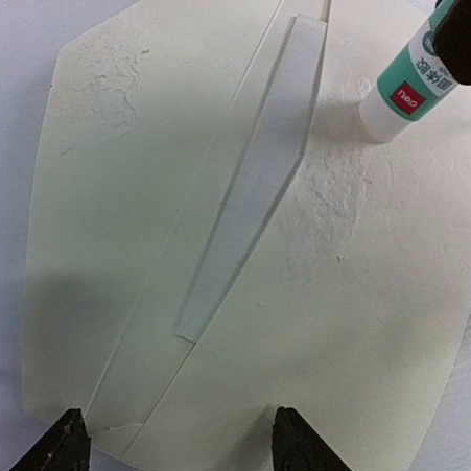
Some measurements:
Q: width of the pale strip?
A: The physical width of the pale strip comes out to 1.6 cm.
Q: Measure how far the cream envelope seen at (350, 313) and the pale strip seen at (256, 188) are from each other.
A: The distance separating the cream envelope and the pale strip is roughly 4.8 cm.
